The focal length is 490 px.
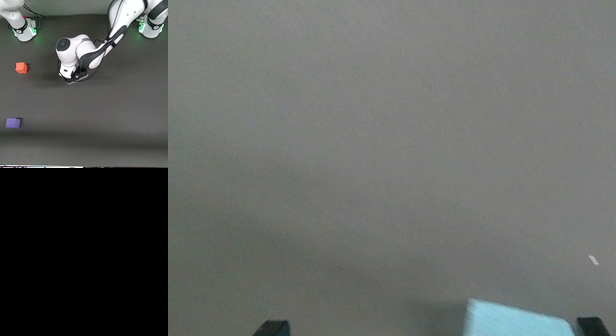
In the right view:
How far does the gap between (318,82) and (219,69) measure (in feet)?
0.21

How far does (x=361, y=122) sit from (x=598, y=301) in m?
0.18

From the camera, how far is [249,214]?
321 mm

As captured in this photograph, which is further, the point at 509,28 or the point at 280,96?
the point at 280,96

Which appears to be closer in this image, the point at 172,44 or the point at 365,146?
the point at 365,146

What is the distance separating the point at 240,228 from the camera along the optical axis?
1.060 ft

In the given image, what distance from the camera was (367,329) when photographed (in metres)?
0.31

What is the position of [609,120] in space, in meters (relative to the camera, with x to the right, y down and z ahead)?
(0.127, -0.028, 0.271)

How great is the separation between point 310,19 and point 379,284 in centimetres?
16.7

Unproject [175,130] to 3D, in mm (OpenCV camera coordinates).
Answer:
(-135, -24, 329)

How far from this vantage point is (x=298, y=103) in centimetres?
31.0

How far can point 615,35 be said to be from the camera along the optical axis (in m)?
0.27

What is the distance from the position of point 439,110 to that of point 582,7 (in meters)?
0.10

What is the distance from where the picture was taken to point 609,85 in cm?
26.9

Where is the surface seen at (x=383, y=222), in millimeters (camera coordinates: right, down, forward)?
(-4, 33, 303)

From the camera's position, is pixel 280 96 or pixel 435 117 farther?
pixel 280 96

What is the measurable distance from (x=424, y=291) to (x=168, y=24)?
22.9 centimetres

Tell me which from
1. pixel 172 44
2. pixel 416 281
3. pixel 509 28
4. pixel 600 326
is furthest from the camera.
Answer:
pixel 172 44

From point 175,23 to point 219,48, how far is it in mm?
33

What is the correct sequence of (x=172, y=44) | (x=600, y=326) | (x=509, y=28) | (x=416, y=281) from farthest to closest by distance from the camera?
1. (x=172, y=44)
2. (x=416, y=281)
3. (x=509, y=28)
4. (x=600, y=326)

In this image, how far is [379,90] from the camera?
11.75 inches

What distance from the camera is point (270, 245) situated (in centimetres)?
32.0

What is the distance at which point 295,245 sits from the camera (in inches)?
12.44
